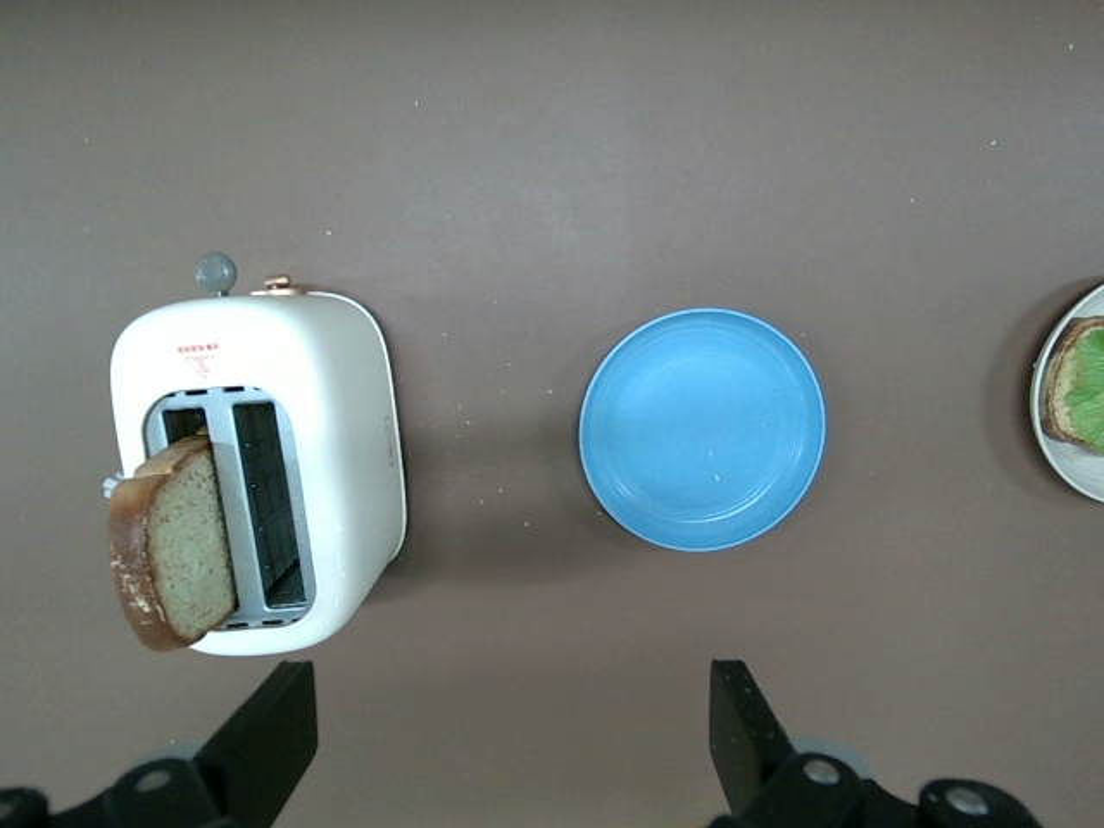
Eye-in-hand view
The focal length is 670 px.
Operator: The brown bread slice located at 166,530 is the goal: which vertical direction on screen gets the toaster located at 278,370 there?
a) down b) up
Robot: a)
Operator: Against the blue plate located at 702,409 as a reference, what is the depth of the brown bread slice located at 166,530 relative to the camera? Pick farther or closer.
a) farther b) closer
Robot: b)
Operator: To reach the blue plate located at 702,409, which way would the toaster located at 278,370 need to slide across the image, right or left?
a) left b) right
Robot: b)
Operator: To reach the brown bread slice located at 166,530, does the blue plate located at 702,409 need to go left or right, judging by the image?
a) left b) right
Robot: a)
